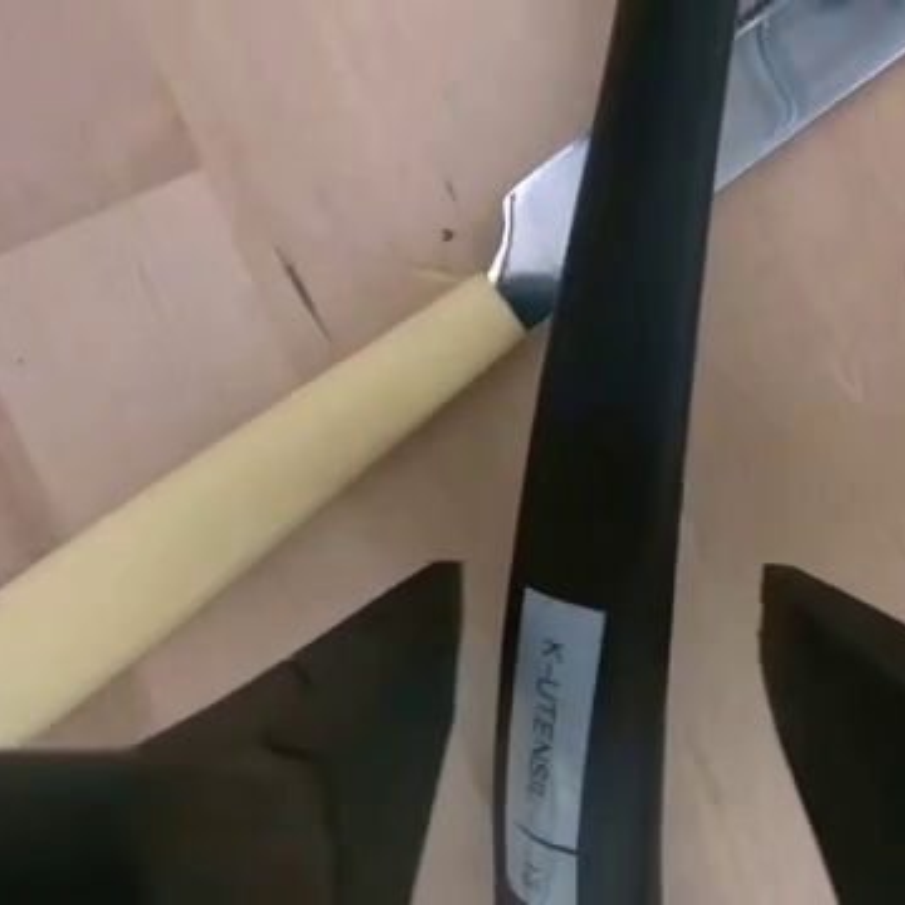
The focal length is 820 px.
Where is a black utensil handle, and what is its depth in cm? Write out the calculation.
Pixel: (599, 504)
Edges: (530, 443), (683, 456)
Size in pixels = √((683 − 530)² + (456 − 443)²) = 154 px
Real size ≈ 1.6 cm
Distance from the camera = focal length × real size ÷ size in pixels = 820 × 1.6 ÷ 154 = 8.5 cm
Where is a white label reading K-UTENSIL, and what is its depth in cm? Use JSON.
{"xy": [561, 627], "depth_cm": 8.6}
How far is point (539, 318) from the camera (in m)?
0.10
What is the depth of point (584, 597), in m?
0.09
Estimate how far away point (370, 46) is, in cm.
10.4
